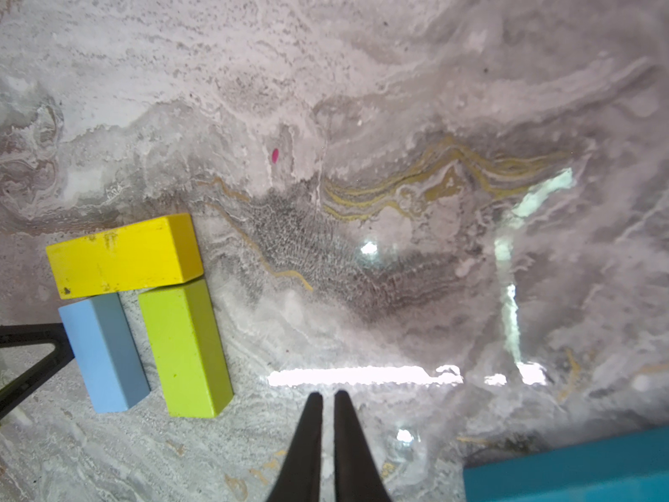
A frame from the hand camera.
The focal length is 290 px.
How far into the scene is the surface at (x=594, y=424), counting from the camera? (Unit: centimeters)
10.3 cm
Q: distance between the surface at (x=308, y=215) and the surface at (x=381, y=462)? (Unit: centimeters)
10.7 cm
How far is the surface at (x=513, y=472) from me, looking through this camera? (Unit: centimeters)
10.8 cm
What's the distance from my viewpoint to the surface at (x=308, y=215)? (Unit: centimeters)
11.8 cm
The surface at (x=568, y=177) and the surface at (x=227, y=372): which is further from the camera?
the surface at (x=227, y=372)
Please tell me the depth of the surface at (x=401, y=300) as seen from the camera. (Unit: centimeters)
11.4 cm
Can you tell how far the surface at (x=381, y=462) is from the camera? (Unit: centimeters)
13.0 cm
